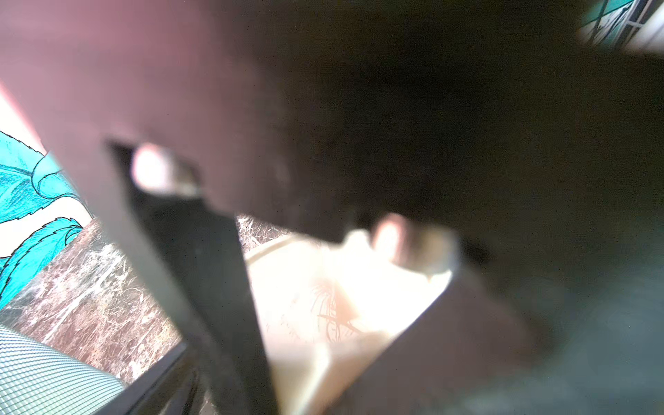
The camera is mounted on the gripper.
**Tell me the distance from the viewpoint to pixel x=53, y=193. Report lengths in centimetres. Digits only.**
46.9

**Tell me the distance from the viewpoint to pixel x=134, y=300. Report lengths in centimetres. Digits only.**
34.1

**Tell me the distance from the viewpoint to pixel x=102, y=323. Report lengths in centimetres. Digits only.**
32.2

**Tell me the distance from the viewpoint to pixel x=460, y=359. Report lengths in centimetres. Digits only.**
4.0

**Tell me the distance from the viewpoint to pixel x=53, y=201. Report lengths in centimetres. Digits only.**
47.0

**Tell me the distance from the viewpoint to pixel x=134, y=382. Report lengths in centimetres. Digits only.**
6.5

**is pixel x=143, y=296 further away than 20 cm from cam**
Yep.

**Judging from the image, how far is pixel x=143, y=296 from pixel x=134, y=382 in centimetres? Digits only.**
36.2

